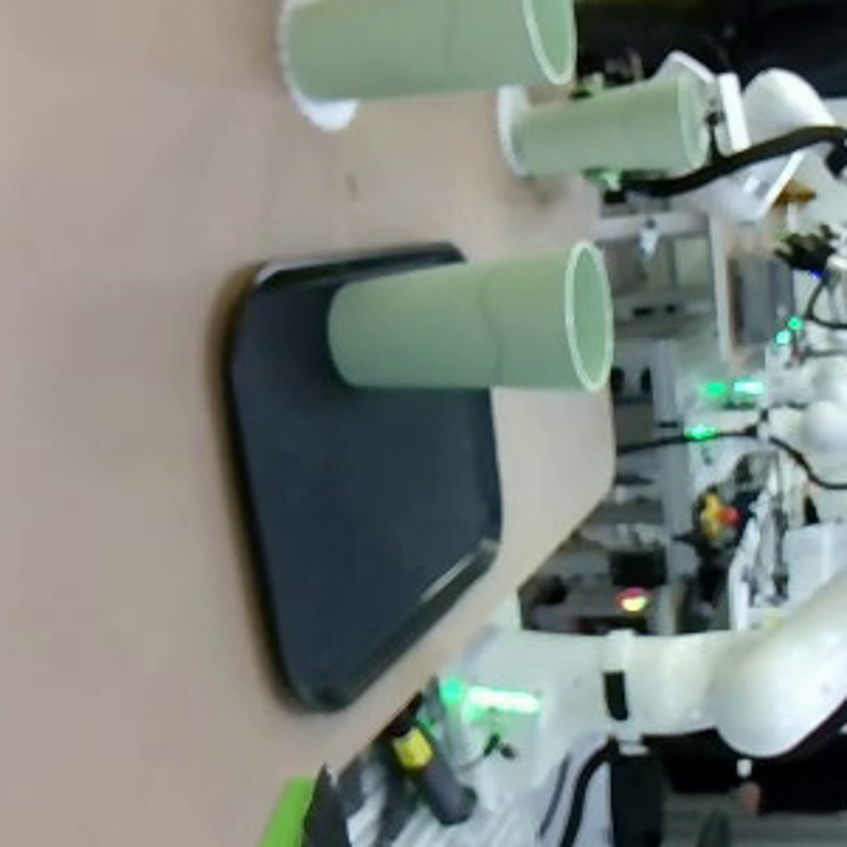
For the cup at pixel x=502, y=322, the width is 0.071 m.
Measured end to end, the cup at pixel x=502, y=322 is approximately 0.175 m.
